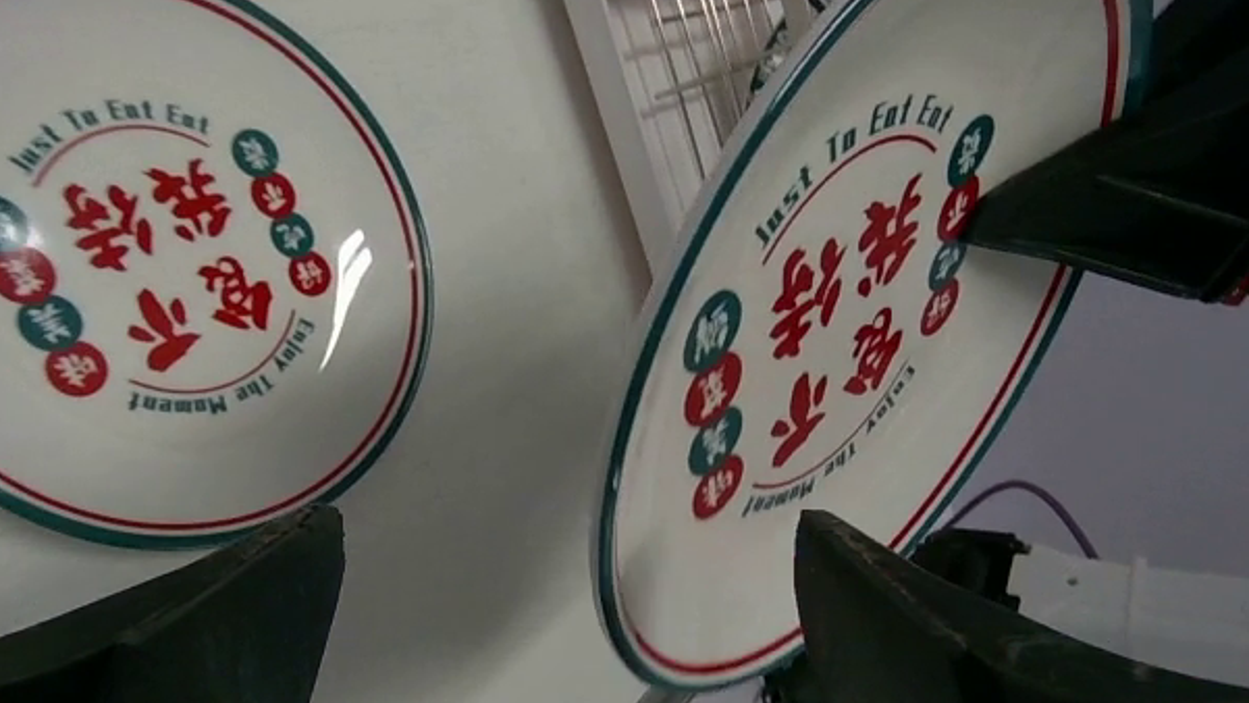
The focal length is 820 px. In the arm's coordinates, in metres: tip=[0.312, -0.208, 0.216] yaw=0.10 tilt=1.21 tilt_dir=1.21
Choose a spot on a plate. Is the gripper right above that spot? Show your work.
Plate: pixel (190, 296)
Going straight down, the gripper lands at: (148, 523)
Error right in the image ≈ 0.006 m
Error up in the image ≈ 0.079 m
Image right, in the arm's axes = (cos(yaw), sin(yaw)) = (cos(0.10), sin(0.10)) = (0.995, 0.100)
Image up, in the arm's axes = (-sin(yaw), cos(yaw)) = (-0.100, 0.995)
Move = error right · image right + error up · image up = 0.006 · (0.995, 0.100) + 0.079 · (-0.100, 0.995) = (-0.002, 0.079) m
Target = tip + move = (0.312, -0.208) + (-0.002, 0.079) = (0.310, -0.129) m
Distance to move = √((-0.002)² + 0.079²) = 0.079 m
Lined up (within 0.02 m)? 0.079 ≥ 0.02, so no
